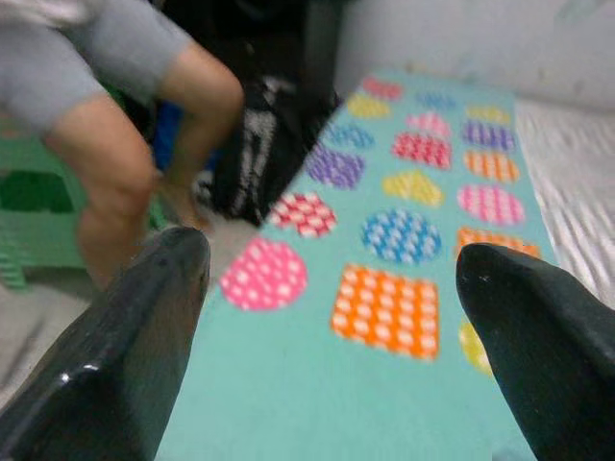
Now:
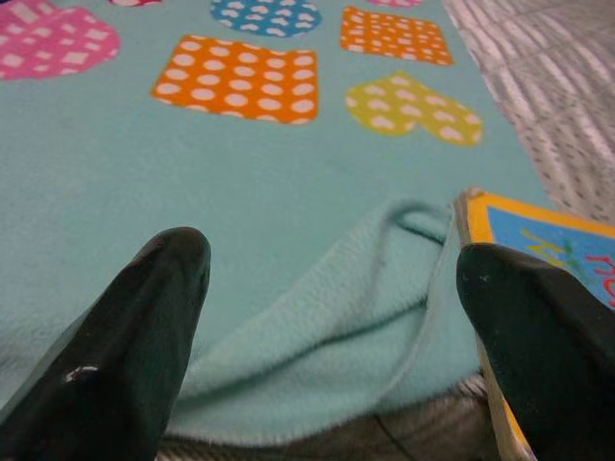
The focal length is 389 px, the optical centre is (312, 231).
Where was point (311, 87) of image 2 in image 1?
[434, 322]
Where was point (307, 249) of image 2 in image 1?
out of view
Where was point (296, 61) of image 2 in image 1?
[423, 294]
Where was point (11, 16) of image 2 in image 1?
[248, 256]
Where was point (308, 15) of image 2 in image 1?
[431, 241]
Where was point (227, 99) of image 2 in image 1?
[376, 331]
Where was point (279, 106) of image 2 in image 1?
[411, 339]
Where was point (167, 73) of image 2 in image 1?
[338, 303]
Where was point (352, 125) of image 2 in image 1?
[463, 362]
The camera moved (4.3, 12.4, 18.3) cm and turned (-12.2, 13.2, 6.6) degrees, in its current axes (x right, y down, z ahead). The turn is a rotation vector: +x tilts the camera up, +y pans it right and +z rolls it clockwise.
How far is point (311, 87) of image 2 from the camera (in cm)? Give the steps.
Same point in image 1: (434, 322)
Lens distortion: small
Without the rotation = (434, 322) rotated by (12.2, -13.2, -6.6) degrees = (343, 227)
Parallax in y = 227 − 87 = 140 px
Pixels from centre = 227 − 231 = -4 px
Depth = (focal length × move down − pixels from centre × move ahead) ÷ parallax = (389 × 12.4 − (-4) × 18.3) ÷ 140 = (4823.6 − (-73.2)) ÷ 140 = 4896.8 ÷ 140 = 35.0 cm
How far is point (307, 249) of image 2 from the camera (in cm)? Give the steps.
Same point in image 1: out of view, so can't triangulate
Depth ≈ 21.8 cm
